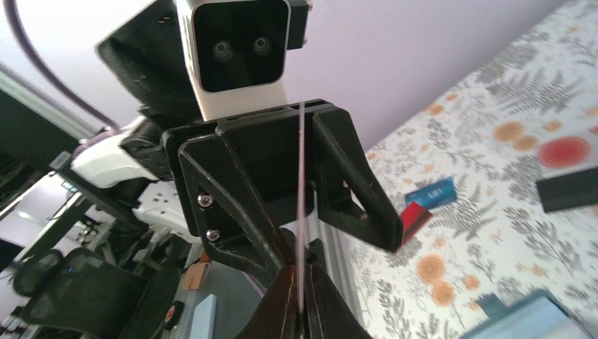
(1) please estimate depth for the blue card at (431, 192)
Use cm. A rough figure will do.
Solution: 50 centimetres
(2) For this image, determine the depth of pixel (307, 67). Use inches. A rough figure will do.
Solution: 25 inches
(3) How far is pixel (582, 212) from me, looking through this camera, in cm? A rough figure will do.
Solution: 34 centimetres
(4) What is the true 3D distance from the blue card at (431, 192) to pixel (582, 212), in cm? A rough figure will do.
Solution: 19 centimetres
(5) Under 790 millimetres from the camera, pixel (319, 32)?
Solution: yes
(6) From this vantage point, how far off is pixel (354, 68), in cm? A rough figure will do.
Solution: 64 centimetres
